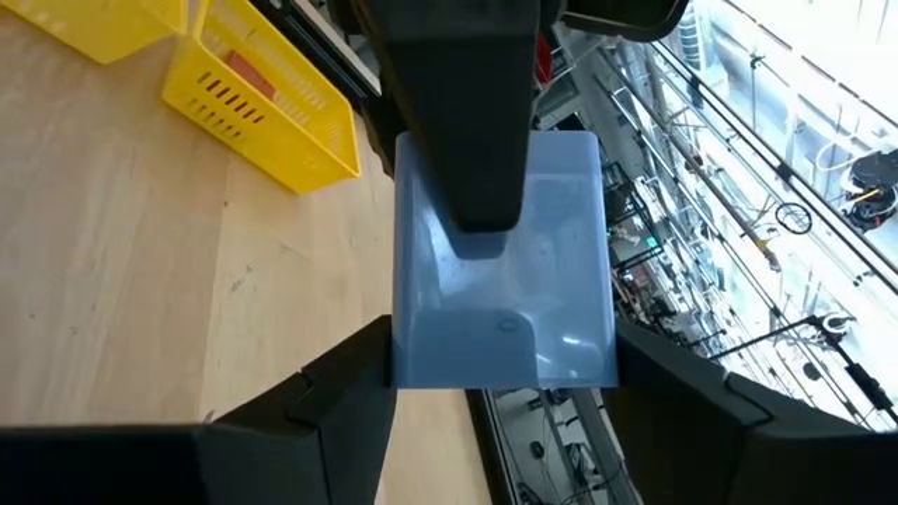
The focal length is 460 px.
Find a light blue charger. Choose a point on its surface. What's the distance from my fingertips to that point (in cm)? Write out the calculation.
Where the fingertips would meet: at (496, 332), depth ~ 10.9 cm
Light blue charger: at (503, 310), depth ~ 8.9 cm
Ahead = object depth - fingertip depth = 8.9 - 10.9 = -2.0 cm
Right of the fingertips ~ -0.1 cm
Down from the fingertips ~ -0.8 cm
Distance = sqrt(ahead**2 + right**2 + down**2) = sqrt((-2.0)**2 + (-0.1)**2 + (-0.8)**2) = 2.2 cm
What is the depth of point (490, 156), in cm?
8.0
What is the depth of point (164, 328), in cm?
22.4
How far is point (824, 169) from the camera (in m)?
3.262
